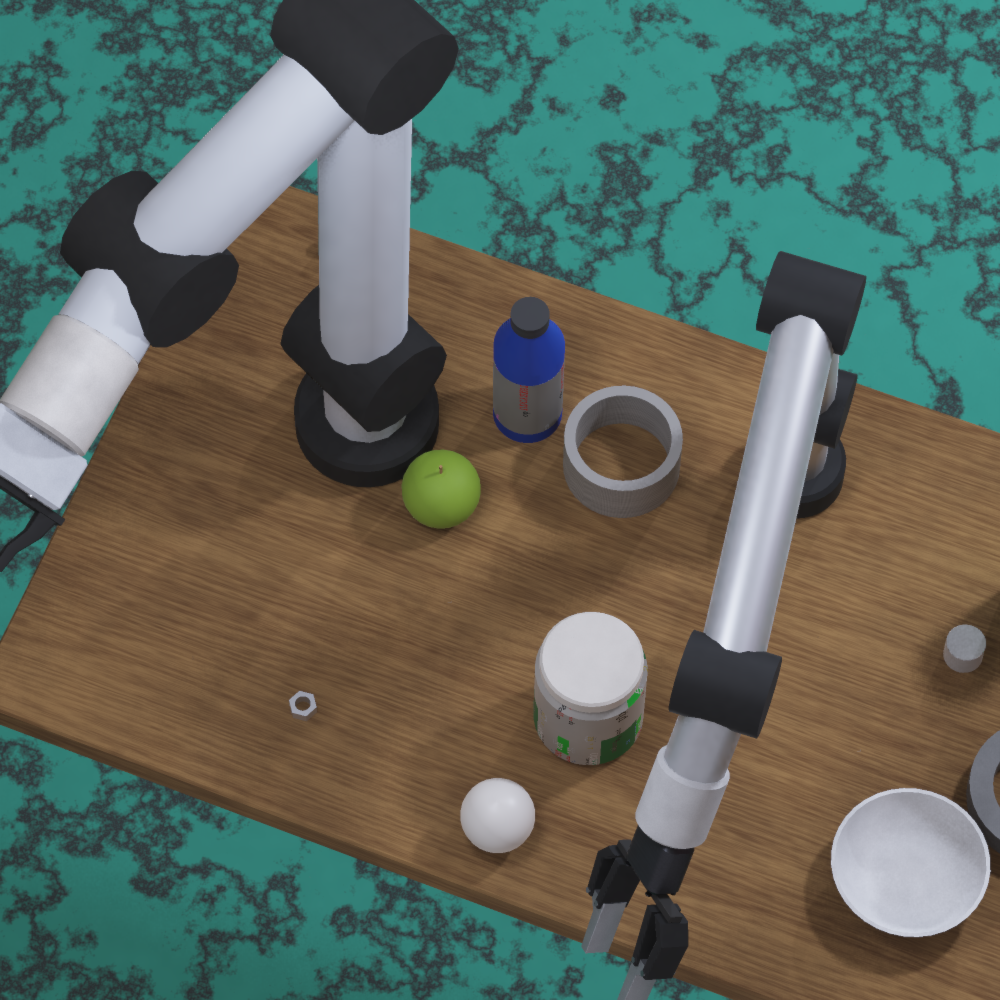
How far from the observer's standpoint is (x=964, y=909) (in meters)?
3.10

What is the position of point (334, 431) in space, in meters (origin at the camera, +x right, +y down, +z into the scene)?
(-0.131, -0.054, 3.268)

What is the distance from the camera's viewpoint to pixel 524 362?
3195 millimetres

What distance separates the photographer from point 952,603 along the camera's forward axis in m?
3.24

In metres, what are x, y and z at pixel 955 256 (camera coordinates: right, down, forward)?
(0.493, -0.263, 4.461)

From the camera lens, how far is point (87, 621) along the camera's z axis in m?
3.23

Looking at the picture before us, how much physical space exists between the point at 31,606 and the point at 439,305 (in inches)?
16.48

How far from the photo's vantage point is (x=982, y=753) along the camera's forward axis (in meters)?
3.16

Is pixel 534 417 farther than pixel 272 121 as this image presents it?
Yes

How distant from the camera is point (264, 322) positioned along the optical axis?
131.95 inches

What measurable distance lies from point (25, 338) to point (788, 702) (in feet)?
4.75

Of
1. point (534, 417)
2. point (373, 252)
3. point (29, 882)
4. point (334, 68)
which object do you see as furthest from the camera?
point (29, 882)

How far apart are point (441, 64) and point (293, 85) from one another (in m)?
0.10

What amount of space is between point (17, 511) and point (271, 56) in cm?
61.8

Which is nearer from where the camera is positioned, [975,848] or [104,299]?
[104,299]

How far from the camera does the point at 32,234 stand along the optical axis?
446.7 cm

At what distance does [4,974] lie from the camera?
4087 millimetres
